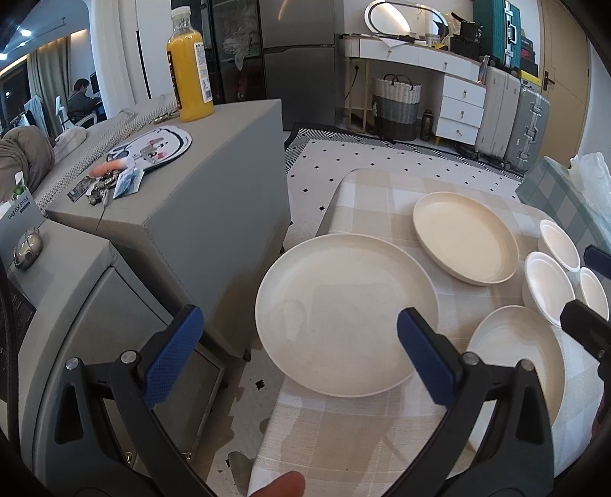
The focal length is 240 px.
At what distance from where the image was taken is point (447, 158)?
1.580 m

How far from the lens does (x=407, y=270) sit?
0.306 metres

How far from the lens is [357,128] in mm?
1974

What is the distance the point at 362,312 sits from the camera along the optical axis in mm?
284

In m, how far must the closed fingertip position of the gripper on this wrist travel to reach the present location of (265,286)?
0.154

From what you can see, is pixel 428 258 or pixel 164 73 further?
pixel 164 73

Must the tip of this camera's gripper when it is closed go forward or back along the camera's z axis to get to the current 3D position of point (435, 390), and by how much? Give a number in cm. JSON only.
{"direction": "back", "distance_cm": 6.9}

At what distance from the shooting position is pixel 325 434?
177mm

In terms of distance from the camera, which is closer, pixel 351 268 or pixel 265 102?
pixel 351 268

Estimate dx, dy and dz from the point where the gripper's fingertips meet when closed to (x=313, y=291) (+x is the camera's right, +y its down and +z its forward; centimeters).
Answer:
(1.8, 3.7, 17.3)

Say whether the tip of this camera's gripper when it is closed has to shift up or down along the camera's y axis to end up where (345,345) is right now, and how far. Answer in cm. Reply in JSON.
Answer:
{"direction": "down", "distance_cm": 9.5}

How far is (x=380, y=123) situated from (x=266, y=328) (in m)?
2.036

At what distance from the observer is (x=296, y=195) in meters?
1.241

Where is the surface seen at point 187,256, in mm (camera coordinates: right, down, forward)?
(-162, 29, 308)

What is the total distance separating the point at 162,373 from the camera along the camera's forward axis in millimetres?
64

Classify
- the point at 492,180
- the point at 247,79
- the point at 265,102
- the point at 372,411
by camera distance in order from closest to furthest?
the point at 372,411, the point at 265,102, the point at 492,180, the point at 247,79

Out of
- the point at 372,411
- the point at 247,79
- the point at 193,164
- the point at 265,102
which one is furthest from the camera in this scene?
the point at 247,79

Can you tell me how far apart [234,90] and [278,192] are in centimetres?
191.6

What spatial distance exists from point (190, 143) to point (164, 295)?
0.833ft

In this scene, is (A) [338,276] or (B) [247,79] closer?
(A) [338,276]

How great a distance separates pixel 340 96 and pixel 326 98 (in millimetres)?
200

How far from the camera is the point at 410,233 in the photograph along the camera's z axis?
0.385 metres

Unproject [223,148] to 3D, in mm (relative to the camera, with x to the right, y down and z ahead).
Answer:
(-122, -140, 341)

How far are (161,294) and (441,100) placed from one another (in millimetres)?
2102

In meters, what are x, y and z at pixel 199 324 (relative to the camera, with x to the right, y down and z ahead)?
(-0.048, 0.042, 0.100)

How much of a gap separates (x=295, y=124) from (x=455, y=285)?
191.1cm

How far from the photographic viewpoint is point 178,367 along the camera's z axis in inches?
2.96
